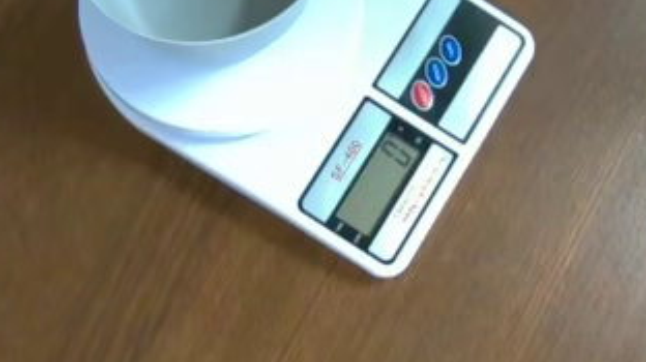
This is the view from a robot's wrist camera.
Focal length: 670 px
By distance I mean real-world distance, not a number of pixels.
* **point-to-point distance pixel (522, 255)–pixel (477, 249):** 23 mm
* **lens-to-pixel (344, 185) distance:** 335 mm
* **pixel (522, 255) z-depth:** 347 mm
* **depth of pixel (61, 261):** 348 mm
